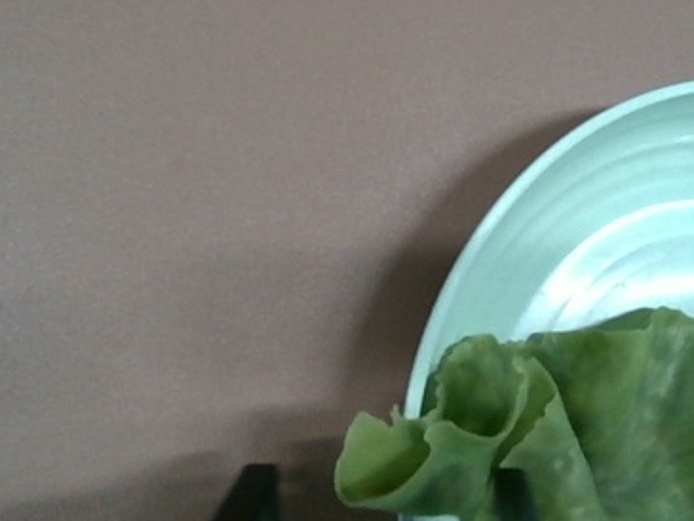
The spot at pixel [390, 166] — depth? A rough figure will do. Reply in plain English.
From the lens, the spot at pixel [390, 166] is about 19 centimetres away.

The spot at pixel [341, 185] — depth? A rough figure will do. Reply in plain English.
From the lens, the spot at pixel [341, 185] is about 19 centimetres away.

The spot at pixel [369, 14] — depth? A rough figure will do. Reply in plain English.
From the lens, the spot at pixel [369, 14] is about 19 centimetres away.

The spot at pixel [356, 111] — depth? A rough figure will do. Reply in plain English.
From the lens, the spot at pixel [356, 111] is about 19 centimetres away.

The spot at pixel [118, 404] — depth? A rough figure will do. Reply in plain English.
From the lens, the spot at pixel [118, 404] is about 18 centimetres away.

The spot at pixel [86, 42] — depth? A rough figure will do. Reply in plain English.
From the lens, the spot at pixel [86, 42] is about 18 centimetres away.

